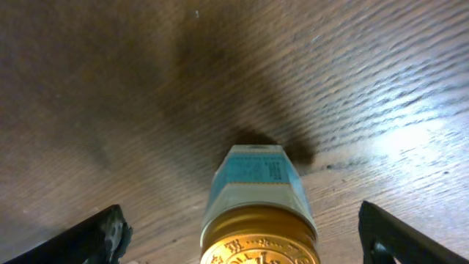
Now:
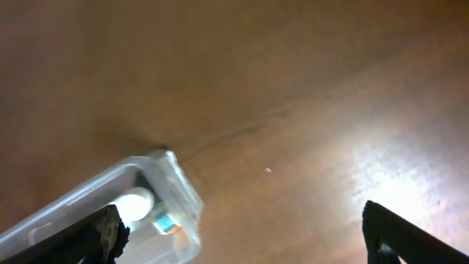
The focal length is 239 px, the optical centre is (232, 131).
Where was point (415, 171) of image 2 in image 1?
out of view
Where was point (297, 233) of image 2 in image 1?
out of view
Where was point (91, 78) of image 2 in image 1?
out of view
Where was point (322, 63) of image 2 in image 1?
out of view
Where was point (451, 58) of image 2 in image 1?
out of view
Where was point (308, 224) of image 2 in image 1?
out of view
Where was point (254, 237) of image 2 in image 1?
out of view
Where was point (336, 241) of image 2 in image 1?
out of view
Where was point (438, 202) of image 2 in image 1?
out of view
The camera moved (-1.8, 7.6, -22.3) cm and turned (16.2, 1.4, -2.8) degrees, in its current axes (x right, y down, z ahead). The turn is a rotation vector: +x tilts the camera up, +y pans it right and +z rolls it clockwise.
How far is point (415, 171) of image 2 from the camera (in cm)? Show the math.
Match in image 1: out of view, so can't triangulate
Depth by eye ≈ 33.4 cm
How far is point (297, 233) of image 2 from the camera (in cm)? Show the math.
Match in image 1: out of view, so can't triangulate
Depth by eye ≈ 36.0 cm
